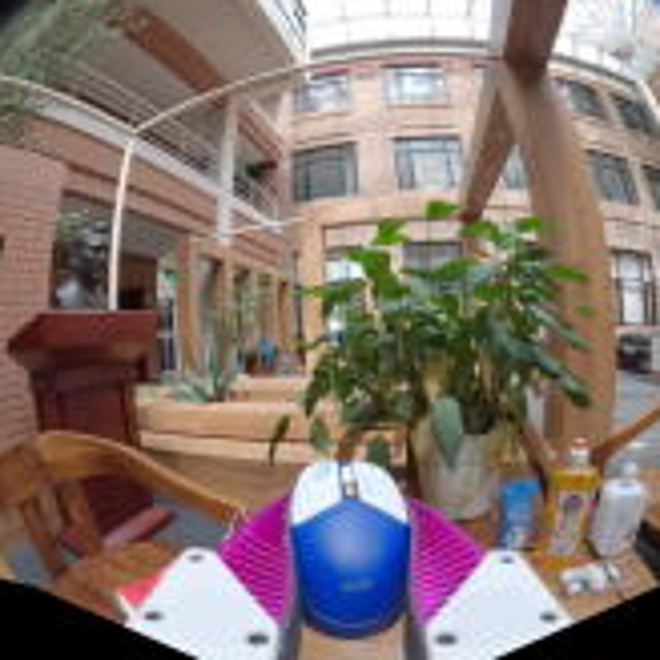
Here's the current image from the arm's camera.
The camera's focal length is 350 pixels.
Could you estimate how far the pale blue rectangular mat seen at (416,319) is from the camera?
Not in frame
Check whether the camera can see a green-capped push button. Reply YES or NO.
NO
The wooden chair seen at (78,517) is it farther from camera than point (553,440)? Reply YES or NO.
NO
Which of these two is further from the camera: point (336,303), point (549,195)?
Point (549,195)
Please report the distance between the lens and point (86,348).
45.2 inches
